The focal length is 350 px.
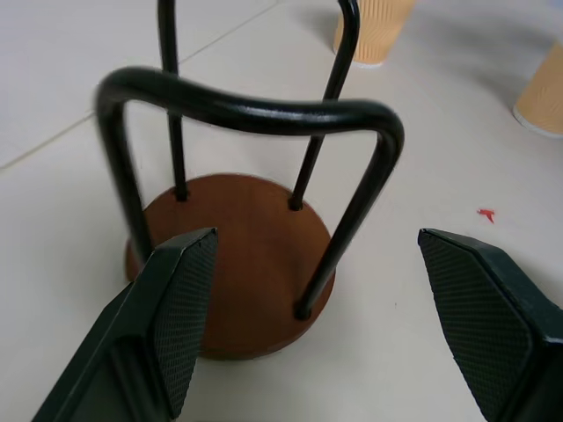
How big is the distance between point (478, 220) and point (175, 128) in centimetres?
20.2

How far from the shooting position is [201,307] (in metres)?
0.087

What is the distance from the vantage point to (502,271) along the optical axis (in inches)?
2.74

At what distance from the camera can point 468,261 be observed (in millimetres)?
77

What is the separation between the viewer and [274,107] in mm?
62

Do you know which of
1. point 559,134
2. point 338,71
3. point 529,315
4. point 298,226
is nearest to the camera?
point 529,315

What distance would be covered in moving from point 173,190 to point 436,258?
0.493 ft

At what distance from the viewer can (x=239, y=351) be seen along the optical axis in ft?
0.486

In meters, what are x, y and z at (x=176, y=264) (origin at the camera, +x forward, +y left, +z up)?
(0.071, 0.022, -0.010)

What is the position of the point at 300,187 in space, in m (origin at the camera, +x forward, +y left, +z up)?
(0.194, -0.010, 0.014)

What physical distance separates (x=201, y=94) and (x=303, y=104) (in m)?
0.019

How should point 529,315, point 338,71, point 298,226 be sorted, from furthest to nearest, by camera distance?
point 298,226, point 338,71, point 529,315

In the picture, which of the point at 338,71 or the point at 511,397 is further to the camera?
the point at 338,71

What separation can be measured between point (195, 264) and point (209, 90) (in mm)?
41

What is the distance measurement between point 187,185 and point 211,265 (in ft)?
0.373

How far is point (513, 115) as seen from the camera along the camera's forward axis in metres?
0.333

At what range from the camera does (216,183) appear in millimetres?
208

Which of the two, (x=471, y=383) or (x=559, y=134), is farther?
(x=559, y=134)

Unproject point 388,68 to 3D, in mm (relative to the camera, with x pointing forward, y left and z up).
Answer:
(348, -108, 147)

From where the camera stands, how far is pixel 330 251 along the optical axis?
0.120 meters

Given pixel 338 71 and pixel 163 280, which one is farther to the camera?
pixel 338 71

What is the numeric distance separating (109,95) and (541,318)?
91 mm

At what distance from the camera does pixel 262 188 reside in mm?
212
